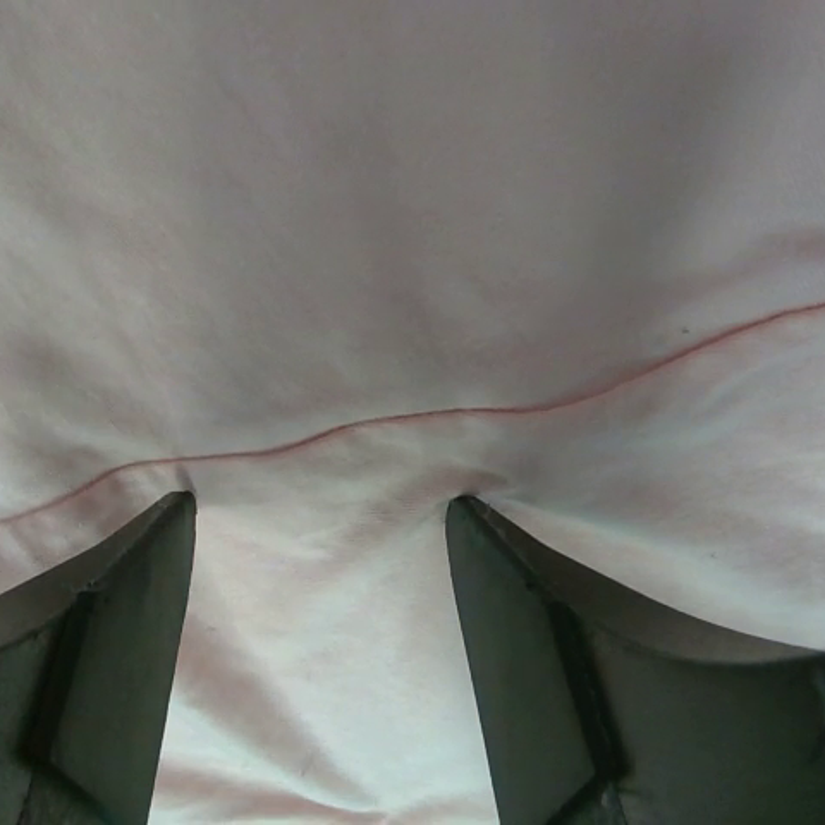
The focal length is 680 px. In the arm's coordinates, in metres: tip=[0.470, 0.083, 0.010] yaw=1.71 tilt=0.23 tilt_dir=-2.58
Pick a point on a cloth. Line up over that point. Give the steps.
Cloth: pixel (325, 267)
Spot straight below the gripper: (318, 507)
Error right in the picture ≈ 0.003 m
Error up in the picture ≈ 0.057 m
Picture right, in the arm's axes = (cos(yaw), sin(yaw)) = (cos(1.71), sin(1.71)) = (-0.139, 0.990)
Picture up, in the arm's axes = (-sin(yaw), cos(yaw)) = (-0.990, -0.139)
Move = error right × picture right + error up × picture up = 0.003 × (-0.139, 0.990) + 0.057 × (-0.990, -0.139) = (-0.057, -0.005) m
Goal = tip + move = (0.470, 0.083) + (-0.057, -0.005) = (0.413, 0.078) m
Length of the move = √((-0.057)² + (-0.005)²) = 0.057 m
Lined up to begin with (within 0.02 m)? 0.057 ≥ 0.02, so no
